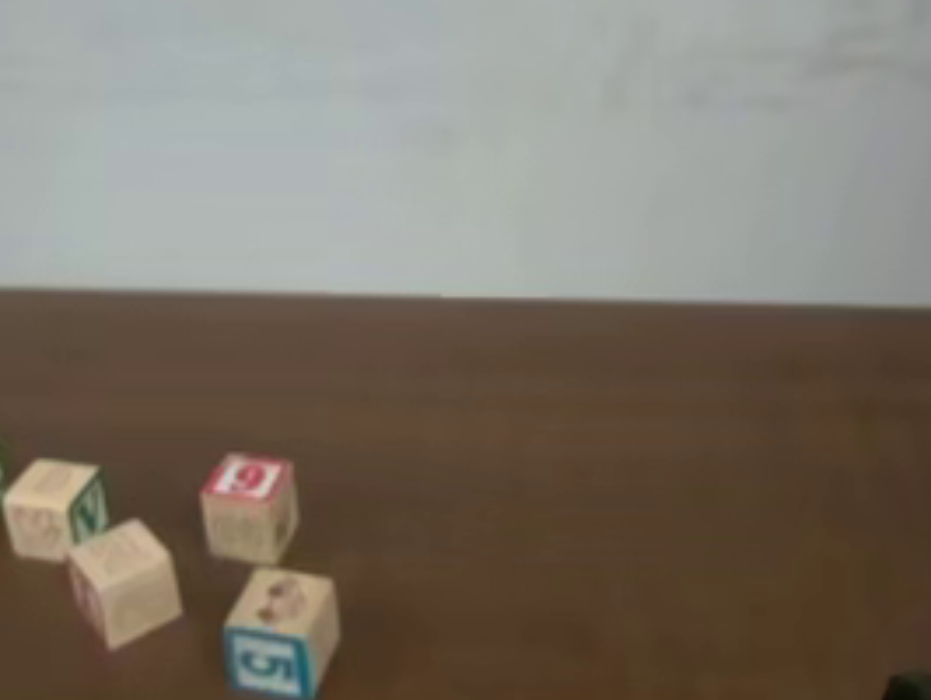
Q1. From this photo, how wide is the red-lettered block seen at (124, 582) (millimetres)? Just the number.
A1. 41

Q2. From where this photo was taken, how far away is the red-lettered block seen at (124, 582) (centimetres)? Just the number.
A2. 41.2

